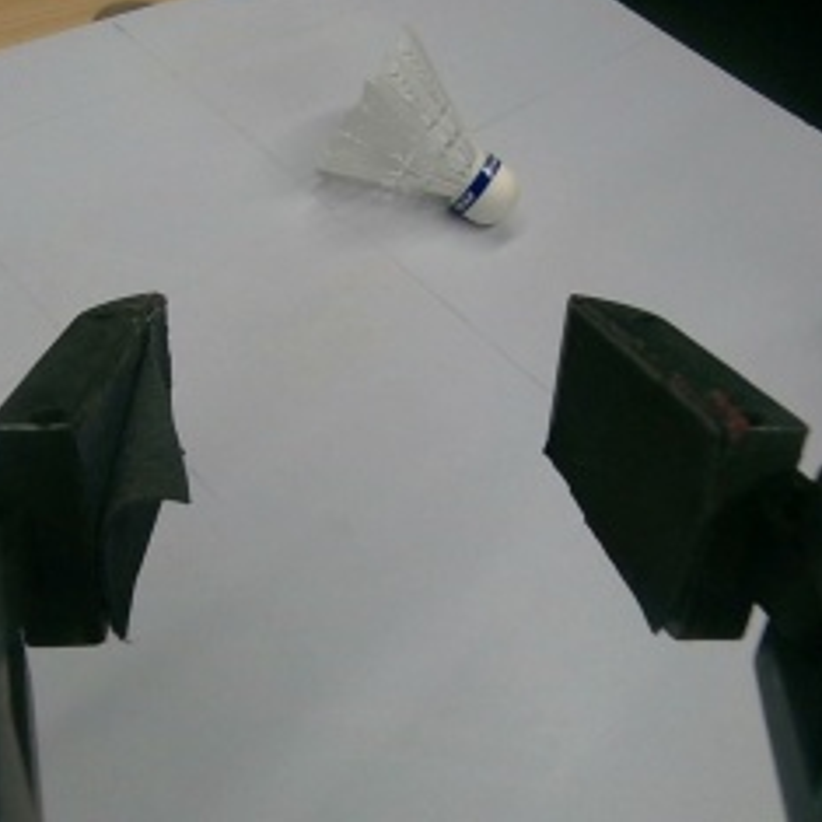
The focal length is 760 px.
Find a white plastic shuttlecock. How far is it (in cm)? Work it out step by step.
Location: (404, 148)
Edge pixels: (365, 99), (516, 194)
Size in pixels = √((516 - 365)² + (194 - 99)²) = 178 px
Physical size ≈ 7.2 cm
Depth = focal length · physical size / size in pixels = 760 · 7.2 / 178 = 30.7 cm
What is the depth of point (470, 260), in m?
0.31
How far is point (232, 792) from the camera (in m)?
0.18
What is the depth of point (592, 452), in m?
0.10
